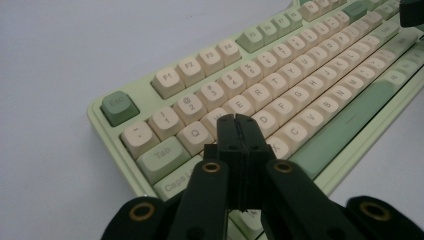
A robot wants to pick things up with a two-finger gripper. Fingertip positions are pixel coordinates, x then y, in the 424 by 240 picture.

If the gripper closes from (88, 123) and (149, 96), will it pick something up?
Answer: Yes

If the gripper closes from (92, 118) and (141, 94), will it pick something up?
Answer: Yes

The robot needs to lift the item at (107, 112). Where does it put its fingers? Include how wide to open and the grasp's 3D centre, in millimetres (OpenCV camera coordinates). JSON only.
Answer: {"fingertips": [[88, 123], [142, 91]], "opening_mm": 40, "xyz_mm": [-63, -9, 143]}

